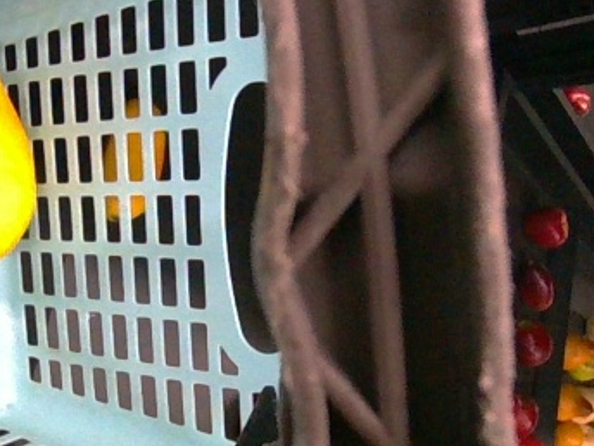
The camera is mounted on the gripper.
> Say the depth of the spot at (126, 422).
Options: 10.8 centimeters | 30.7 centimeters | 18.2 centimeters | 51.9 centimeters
30.7 centimeters
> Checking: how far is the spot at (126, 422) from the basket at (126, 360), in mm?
30 millimeters.
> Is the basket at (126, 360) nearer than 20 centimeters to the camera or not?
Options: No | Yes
No
